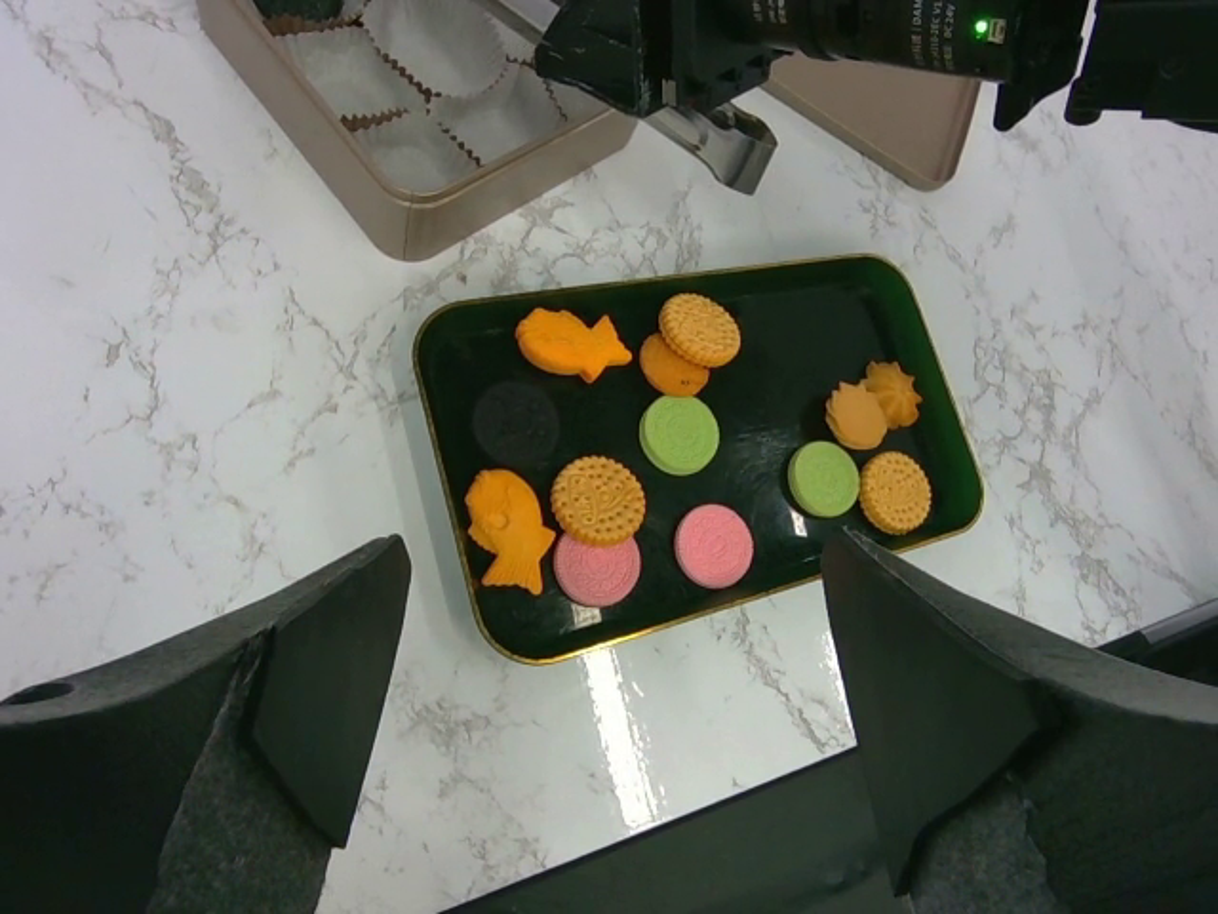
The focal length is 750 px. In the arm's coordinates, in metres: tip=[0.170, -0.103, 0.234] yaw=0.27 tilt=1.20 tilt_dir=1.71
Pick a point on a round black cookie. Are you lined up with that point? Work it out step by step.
Round black cookie: at (514, 414)
Where the gripper would land if lowered straight down: (474, 627)
Gap right in the image ≈ 0.016 m
Gap up in the image ≈ 0.106 m
Image right, in the arm's axes = (cos(yaw), sin(yaw)) = (cos(0.27), sin(0.27)) = (0.964, 0.267)
Image up, in the arm's axes = (-sin(yaw), cos(yaw)) = (-0.267, 0.964)
Move = gap right × image right + gap up × image up = 0.016 × (0.964, 0.267) + 0.106 × (-0.267, 0.964) = (-0.013, 0.106) m
Target = tip + move = (0.170, -0.103) + (-0.013, 0.106) = (0.157, 0.003) m
Distance to move = √((-0.013)² + 0.106²) = 0.107 m
Lined up (within 0.02 m)? 0.107 ≥ 0.02, so no
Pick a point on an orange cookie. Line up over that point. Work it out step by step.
Orange cookie: at (674, 376)
Where the gripper would land if lowered straight down: (474, 627)
Gap right in the image ≈ 0.102 m
Gap up in the image ≈ 0.136 m
Image right, in the arm's axes = (cos(yaw), sin(yaw)) = (cos(0.27), sin(0.27)) = (0.964, 0.267)
Image up, in the arm's axes = (-sin(yaw), cos(yaw)) = (-0.267, 0.964)
Move = gap right × image right + gap up × image up = 0.102 × (0.964, 0.267) + 0.136 × (-0.267, 0.964) = (0.062, 0.158) m
Target = tip + move = (0.170, -0.103) + (0.062, 0.158) = (0.232, 0.055) m
Distance to move = √(0.062² + 0.158²) = 0.170 m
Already lined up (within 0.02 m)? 0.170 ≥ 0.02, so no
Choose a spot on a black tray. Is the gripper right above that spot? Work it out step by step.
Black tray: at (813, 318)
Where the gripper would land if lowered straight down: (474, 627)
Gap right in the image ≈ 0.202 m
Gap up in the image ≈ 0.193 m
Image right, in the arm's axes = (cos(yaw), sin(yaw)) = (cos(0.27), sin(0.27)) = (0.964, 0.267)
Image up, in the arm's axes = (-sin(yaw), cos(yaw)) = (-0.267, 0.964)
Move = gap right × image right + gap up × image up = 0.202 × (0.964, 0.267) + 0.193 × (-0.267, 0.964) = (0.143, 0.240) m
Target = tip + move = (0.170, -0.103) + (0.143, 0.240) = (0.313, 0.137) m
Distance to move = √(0.143² + 0.240²) = 0.279 m
Lined up (within 0.02 m)? 0.279 ≥ 0.02, so no
